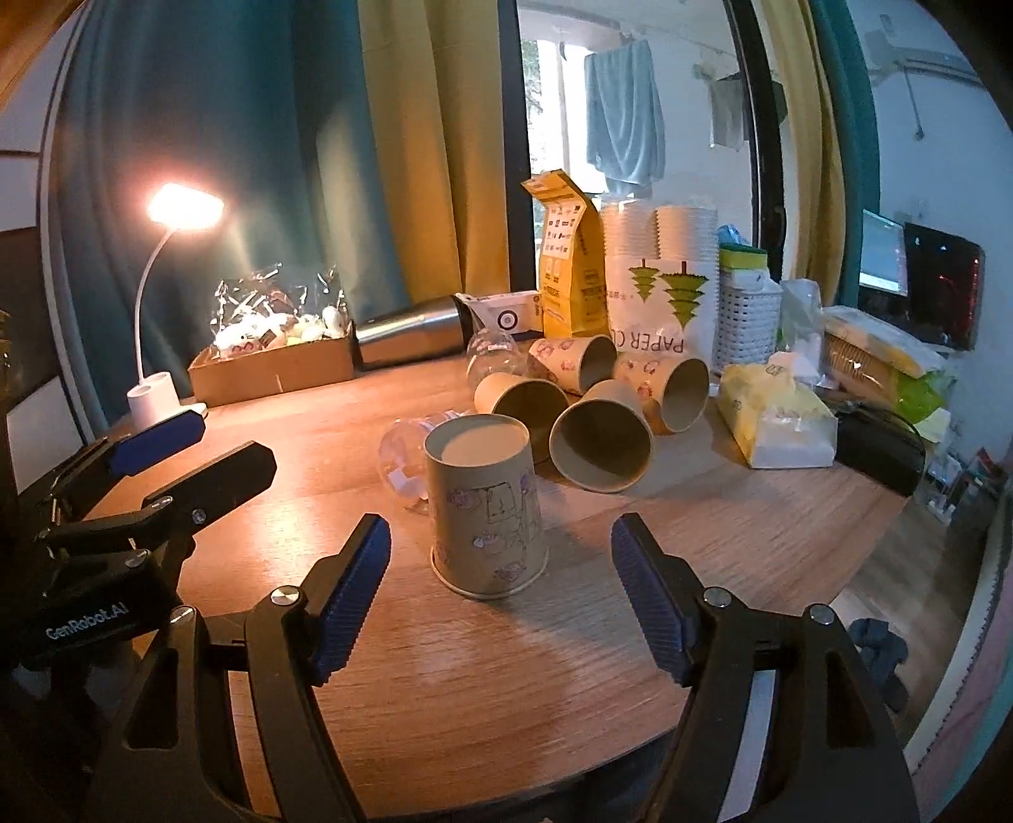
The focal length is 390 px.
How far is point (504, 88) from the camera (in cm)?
50.5
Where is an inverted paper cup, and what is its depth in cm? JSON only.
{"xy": [485, 513], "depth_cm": 18.1}
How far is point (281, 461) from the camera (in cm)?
33.4
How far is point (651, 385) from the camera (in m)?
0.327
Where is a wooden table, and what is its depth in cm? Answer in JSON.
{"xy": [570, 665], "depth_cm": 15.8}
